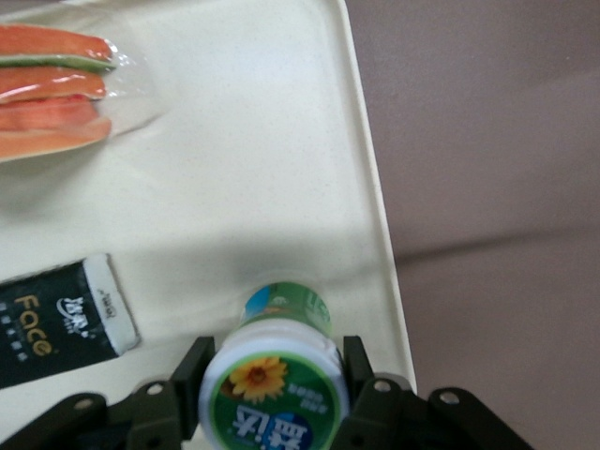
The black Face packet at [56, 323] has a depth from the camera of 18.0 cm.
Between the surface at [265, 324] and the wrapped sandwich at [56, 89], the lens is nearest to the surface at [265, 324].
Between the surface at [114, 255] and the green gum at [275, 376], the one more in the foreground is the green gum at [275, 376].
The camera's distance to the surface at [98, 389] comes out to 21.5 cm.
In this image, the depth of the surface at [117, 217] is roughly 20.0 cm.
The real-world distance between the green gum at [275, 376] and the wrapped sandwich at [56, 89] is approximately 15.7 cm.
